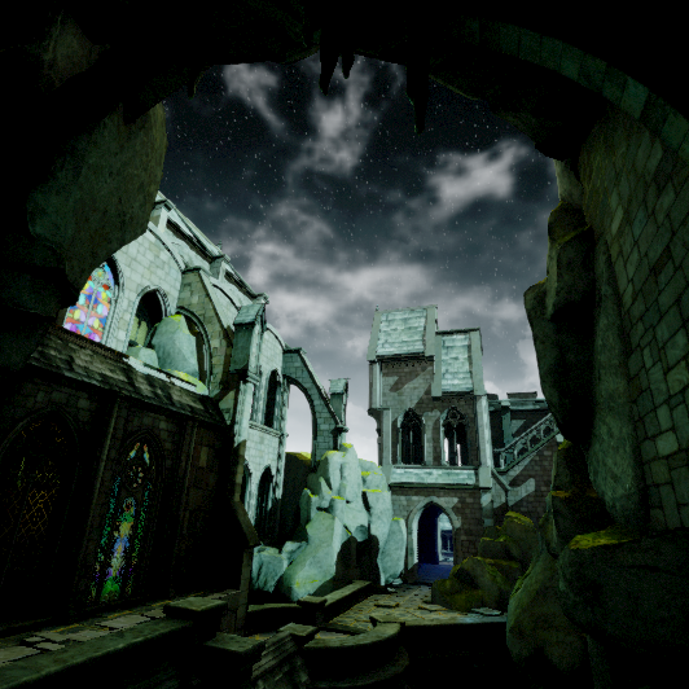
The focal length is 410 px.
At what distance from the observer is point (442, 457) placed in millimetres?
30129

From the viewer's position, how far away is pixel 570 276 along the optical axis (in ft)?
37.6

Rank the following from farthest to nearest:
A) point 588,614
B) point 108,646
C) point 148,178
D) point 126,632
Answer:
point 148,178 > point 588,614 > point 126,632 > point 108,646

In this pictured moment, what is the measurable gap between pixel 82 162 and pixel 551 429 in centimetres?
3267

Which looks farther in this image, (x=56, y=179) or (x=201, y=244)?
(x=201, y=244)

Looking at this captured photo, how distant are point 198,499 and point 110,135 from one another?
12.1 meters

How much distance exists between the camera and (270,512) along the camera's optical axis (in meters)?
27.2

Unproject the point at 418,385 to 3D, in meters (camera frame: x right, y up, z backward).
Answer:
(5.81, -3.26, -32.71)

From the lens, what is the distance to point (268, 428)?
27443 millimetres

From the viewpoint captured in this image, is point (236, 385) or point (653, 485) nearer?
point (653, 485)

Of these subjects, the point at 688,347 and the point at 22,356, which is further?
the point at 22,356

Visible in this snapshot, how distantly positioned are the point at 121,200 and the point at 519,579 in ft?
61.7

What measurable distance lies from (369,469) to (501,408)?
12.0 m

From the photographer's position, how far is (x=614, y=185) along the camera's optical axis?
9302 mm

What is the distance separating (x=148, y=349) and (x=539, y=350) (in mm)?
15550

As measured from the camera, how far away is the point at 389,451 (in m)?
31.3

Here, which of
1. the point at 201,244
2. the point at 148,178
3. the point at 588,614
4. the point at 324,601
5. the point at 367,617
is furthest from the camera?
the point at 201,244

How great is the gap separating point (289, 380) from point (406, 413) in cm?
944

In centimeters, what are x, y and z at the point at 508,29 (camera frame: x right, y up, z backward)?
(214, 412, -554)

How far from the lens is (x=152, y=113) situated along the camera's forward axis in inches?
378

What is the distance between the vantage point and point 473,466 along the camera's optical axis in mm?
29103

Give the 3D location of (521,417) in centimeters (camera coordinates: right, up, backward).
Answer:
(1365, -572, -3245)

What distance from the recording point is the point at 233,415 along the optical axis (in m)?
17.1
